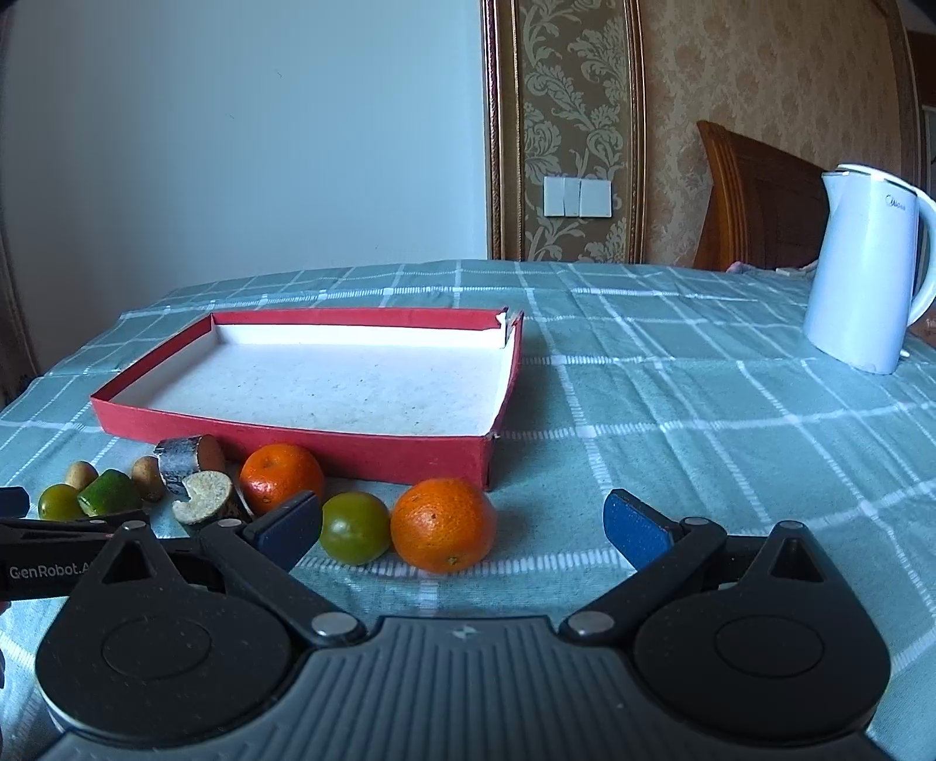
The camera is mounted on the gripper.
- How wide is the orange located at <443, 521> where the fingers would close on it?
- approximately 4.3 centimeters
- Tell me which of the teal woven cloth and the orange located at <443, 521> is more distant from the lens.
- the teal woven cloth
- What's the distance to the red box from the camera position?
- approximately 34.4 centimeters
